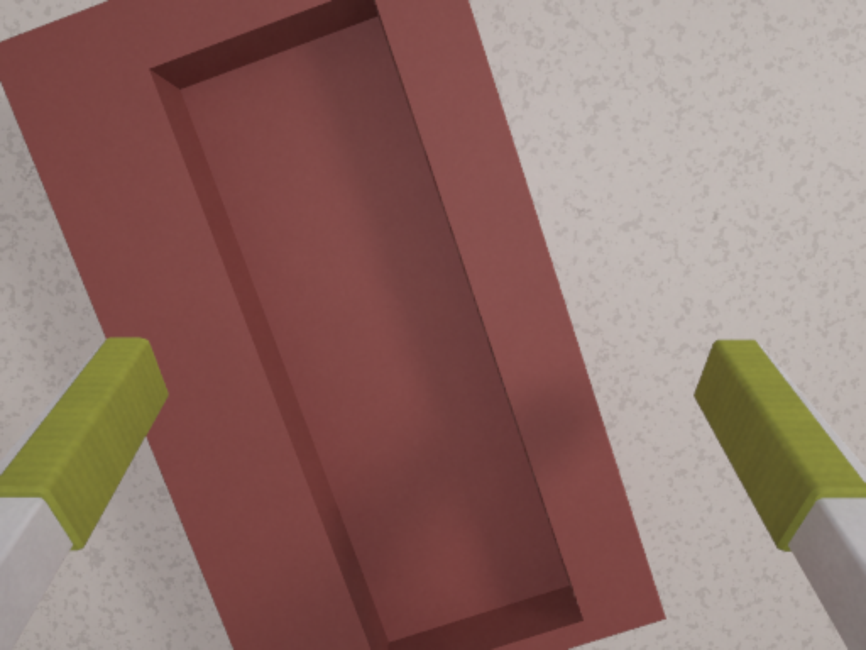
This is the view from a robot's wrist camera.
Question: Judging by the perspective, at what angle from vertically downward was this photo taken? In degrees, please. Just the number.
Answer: 6

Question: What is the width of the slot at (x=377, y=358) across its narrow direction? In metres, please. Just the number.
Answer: 0.045

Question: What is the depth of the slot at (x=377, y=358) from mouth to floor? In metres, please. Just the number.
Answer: 0.013

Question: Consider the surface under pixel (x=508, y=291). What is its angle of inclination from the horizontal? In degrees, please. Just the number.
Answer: 0

